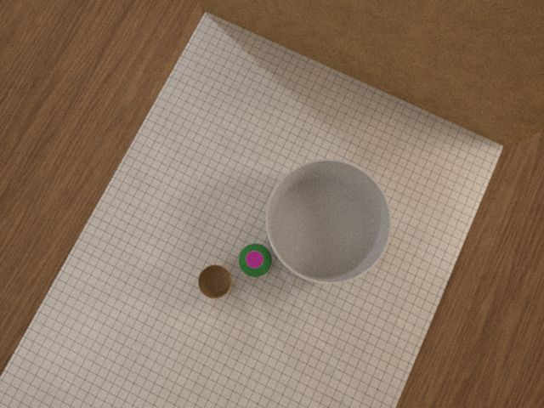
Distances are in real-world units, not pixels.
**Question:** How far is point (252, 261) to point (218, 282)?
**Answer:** 15.5 cm

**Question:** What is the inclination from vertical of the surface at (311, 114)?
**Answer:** 90 degrees

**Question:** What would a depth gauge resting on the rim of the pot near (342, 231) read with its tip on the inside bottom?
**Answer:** 11.3 cm

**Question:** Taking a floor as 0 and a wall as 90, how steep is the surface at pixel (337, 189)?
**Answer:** 0 degrees

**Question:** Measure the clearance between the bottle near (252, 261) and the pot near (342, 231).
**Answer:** 0.7 cm

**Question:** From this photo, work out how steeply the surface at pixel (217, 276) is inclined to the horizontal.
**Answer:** 0 degrees

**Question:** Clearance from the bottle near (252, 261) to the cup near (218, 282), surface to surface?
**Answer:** 2.5 cm

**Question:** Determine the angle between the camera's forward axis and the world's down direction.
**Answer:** 9 degrees

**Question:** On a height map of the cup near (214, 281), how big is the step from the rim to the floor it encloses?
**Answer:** 5.4 cm

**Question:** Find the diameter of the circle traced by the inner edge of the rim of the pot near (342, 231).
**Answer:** 22.3 cm

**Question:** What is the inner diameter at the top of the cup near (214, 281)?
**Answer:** 6.2 cm

